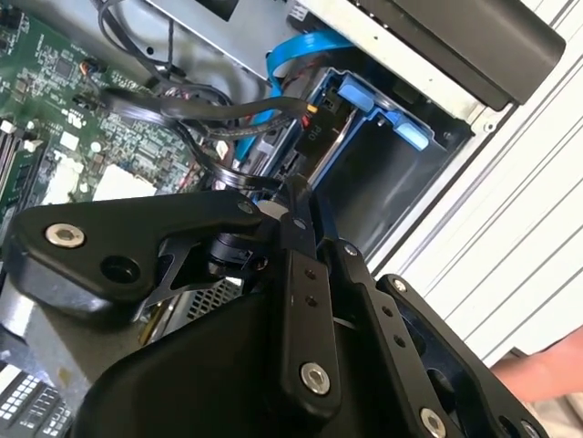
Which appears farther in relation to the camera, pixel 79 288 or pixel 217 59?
pixel 217 59

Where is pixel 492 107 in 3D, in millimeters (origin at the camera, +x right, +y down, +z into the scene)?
(84, -46, 149)

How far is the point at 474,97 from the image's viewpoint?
149 millimetres

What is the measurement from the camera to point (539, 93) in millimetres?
296

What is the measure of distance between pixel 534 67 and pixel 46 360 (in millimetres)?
185

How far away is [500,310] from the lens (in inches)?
15.02

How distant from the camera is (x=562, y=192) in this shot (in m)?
0.326

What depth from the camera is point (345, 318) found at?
0.324 feet

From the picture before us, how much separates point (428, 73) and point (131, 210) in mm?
125

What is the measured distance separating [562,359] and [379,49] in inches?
23.66

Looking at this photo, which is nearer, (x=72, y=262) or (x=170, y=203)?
(x=72, y=262)

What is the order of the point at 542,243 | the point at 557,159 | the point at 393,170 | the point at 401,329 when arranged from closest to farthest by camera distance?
the point at 401,329
the point at 393,170
the point at 557,159
the point at 542,243

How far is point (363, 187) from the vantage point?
0.248 meters

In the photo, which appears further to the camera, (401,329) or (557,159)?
(557,159)

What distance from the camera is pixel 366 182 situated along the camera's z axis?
9.76 inches

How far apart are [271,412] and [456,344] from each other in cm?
6.1

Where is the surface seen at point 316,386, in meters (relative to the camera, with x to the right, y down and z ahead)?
(0.005, 0.030, 0.064)

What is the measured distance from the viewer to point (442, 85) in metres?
0.147

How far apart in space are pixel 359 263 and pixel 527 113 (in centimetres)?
27.6

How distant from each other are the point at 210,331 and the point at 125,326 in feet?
0.055

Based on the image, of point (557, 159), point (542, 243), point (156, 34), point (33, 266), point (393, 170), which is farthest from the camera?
point (542, 243)

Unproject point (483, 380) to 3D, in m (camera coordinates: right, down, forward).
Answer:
(0.047, 0.040, 0.087)

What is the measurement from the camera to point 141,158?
31.4 centimetres
